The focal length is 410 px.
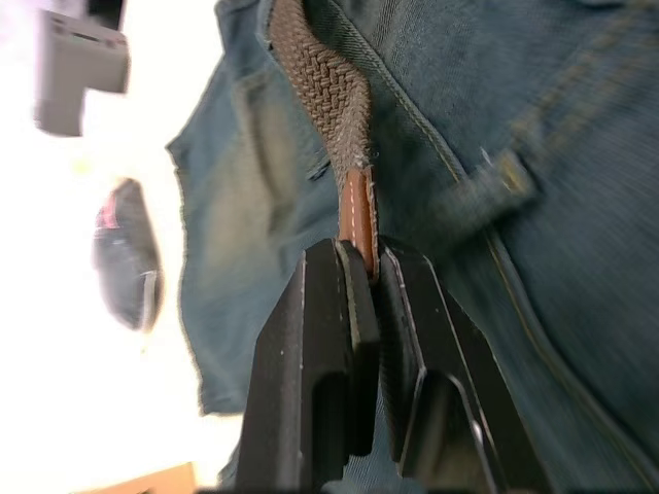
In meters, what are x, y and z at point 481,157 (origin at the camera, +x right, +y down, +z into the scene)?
(0.048, -0.027, 0.125)

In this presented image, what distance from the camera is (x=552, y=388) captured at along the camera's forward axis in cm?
11.7

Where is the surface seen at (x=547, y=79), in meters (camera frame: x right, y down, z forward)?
(0.061, -0.046, 0.110)

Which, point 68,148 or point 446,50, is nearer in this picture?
point 446,50

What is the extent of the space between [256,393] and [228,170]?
27.9 centimetres

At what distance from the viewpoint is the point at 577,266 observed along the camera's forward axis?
0.356ft

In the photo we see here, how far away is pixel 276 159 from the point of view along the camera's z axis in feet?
0.823

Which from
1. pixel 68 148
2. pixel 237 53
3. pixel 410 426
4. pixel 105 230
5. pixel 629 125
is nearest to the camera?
pixel 410 426

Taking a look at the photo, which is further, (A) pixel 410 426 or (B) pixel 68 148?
(B) pixel 68 148

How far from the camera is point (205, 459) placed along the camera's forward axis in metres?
0.377

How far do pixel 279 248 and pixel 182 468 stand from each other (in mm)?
290

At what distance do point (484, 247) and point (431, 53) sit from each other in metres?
0.070

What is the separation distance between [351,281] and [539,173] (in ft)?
0.241

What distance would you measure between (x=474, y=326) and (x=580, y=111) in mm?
74

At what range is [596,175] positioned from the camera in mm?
102

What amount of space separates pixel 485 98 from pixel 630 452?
0.105 meters

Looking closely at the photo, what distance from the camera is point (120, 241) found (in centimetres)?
48.8

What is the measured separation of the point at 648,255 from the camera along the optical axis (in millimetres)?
97

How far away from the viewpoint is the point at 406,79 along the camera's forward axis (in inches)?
5.89

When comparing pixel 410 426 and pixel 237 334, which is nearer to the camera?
pixel 410 426

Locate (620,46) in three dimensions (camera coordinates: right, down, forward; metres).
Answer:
(0.072, -0.048, 0.097)

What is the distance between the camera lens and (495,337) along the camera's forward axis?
129 mm

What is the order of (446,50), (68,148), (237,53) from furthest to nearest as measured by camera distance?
(68,148), (237,53), (446,50)
